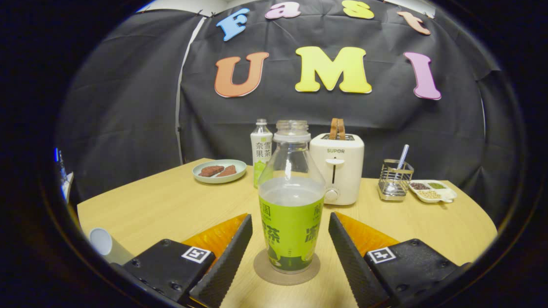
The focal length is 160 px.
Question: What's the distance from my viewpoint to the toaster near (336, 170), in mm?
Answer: 312 mm

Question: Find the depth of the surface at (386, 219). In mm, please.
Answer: 242 mm

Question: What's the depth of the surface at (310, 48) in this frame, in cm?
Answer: 54 cm

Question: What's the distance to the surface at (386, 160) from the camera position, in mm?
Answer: 382 mm

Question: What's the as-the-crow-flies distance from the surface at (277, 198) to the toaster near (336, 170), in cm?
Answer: 23 cm

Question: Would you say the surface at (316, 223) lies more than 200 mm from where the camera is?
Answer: No

